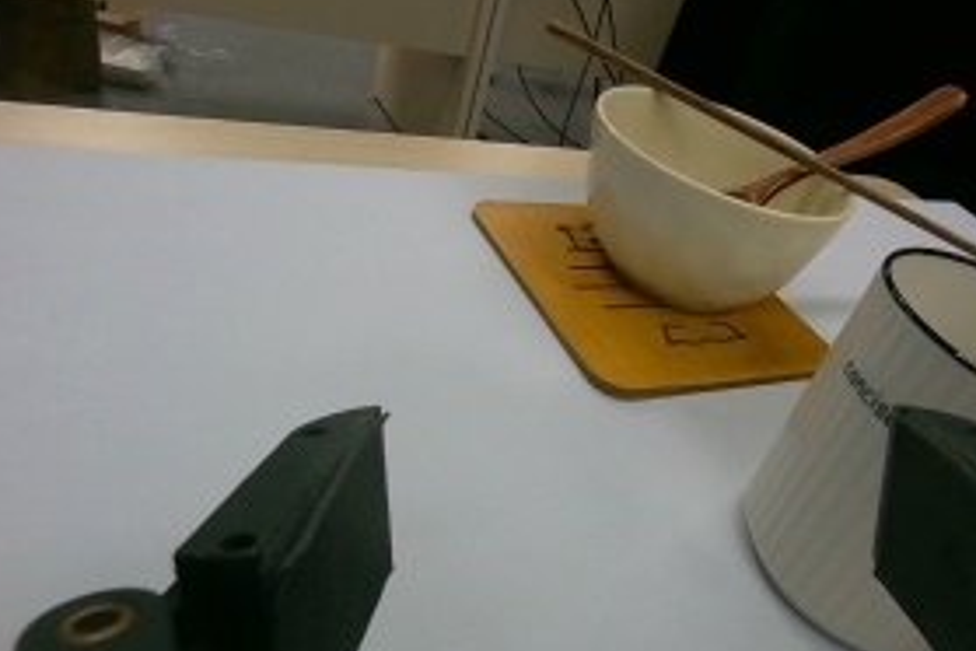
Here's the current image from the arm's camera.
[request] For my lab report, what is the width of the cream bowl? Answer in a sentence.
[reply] The span of the cream bowl from edge to edge is 0.097 meters.
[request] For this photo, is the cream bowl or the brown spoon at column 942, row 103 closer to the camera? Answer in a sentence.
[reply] Depth-wise, of the cream bowl and the brown spoon at column 942, row 103, the nearer is the cream bowl.
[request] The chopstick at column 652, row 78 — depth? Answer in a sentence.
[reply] The distance from the camera to the chopstick at column 652, row 78 is 0.344 meters.
